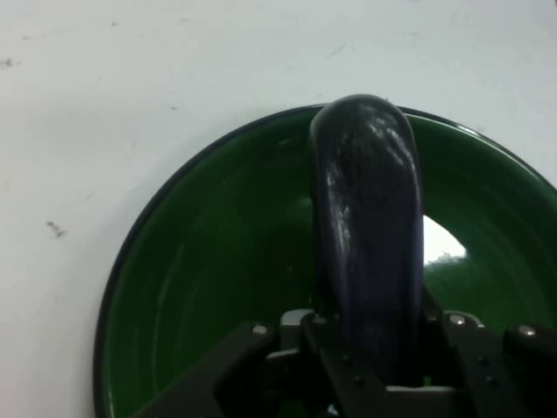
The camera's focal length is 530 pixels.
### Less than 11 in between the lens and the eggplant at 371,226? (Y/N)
Y.

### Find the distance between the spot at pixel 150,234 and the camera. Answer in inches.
Around 9 in.

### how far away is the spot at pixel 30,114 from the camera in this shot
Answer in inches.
Around 11 in.

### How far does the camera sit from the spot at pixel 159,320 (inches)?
Around 9 in.

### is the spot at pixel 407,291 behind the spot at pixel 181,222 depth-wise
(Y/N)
N.

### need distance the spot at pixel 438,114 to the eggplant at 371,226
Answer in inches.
Around 6 in.

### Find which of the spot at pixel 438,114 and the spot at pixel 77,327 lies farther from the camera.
The spot at pixel 438,114.

